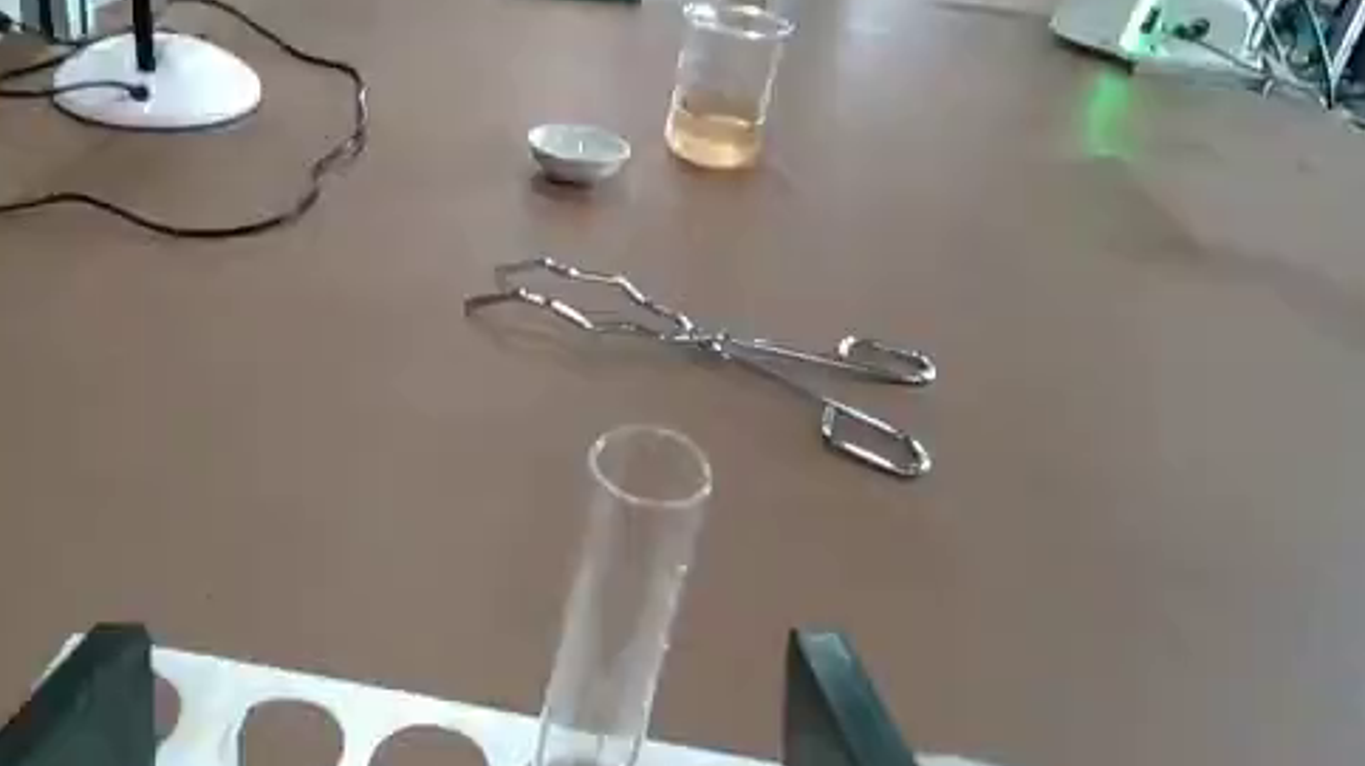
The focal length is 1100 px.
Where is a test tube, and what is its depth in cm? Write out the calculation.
Location: (651, 476)
Opposite edges: (562, 632), (665, 651)
Size in the image = sqrt((665 - 562)^2 + (651 - 632)^2) = 105 px
Real size ≈ 1.7 cm
Depth = focal length * real size / size in the image = 1100 * 1.7 / 105 = 17.8 cm
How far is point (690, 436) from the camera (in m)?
0.480
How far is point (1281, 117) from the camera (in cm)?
107.9
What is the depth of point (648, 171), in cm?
74.9
